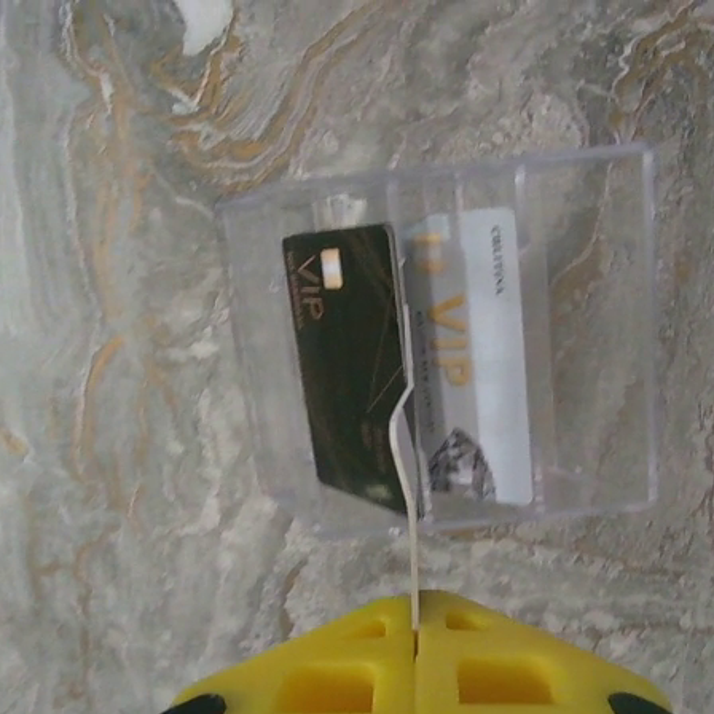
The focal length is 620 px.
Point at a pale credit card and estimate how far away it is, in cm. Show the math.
Location: (462, 287)
Endpoints: (459, 214), (477, 497)
Span in the image = √((477 - 459)² + (497 - 214)²) = 284 px
Actual span ≈ 8.5 cm
Distance = focal length · actual span / span in the image = 620 · 8.5 / 284 = 18.6 cm
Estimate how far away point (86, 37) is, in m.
0.186
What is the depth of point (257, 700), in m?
0.062
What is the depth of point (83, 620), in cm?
22.4
